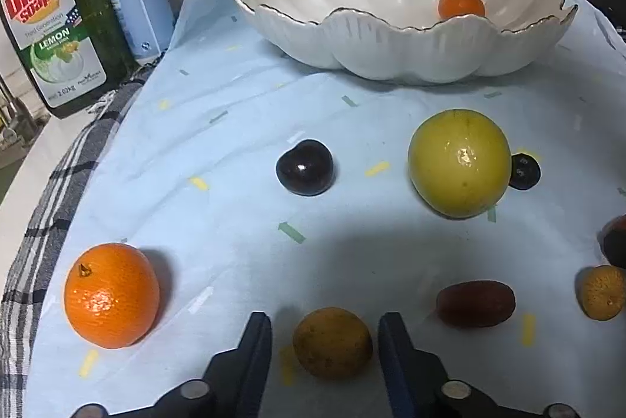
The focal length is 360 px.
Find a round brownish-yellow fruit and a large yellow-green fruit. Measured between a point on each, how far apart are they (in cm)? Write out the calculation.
Round brownish-yellow fruit: pixel (330, 341), depth ≈ 11.2 cm
Large yellow-green fruit: pixel (457, 154), depth ≈ 13.7 cm
Gap in the image plane ≈ 8.4 cm
Depth gap = 13.7 - 11.2 = 2.5 cm
Distance = √(gap in the image plane² + depth gap²) = √(8.4² + 2.5²) = 8.8 cm
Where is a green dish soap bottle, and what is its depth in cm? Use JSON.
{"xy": [55, 8], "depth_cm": 21.9}
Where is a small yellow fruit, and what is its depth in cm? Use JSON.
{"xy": [605, 285], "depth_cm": 11.3}
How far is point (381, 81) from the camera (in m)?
0.240
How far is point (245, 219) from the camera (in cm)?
17.5
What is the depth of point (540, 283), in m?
0.135
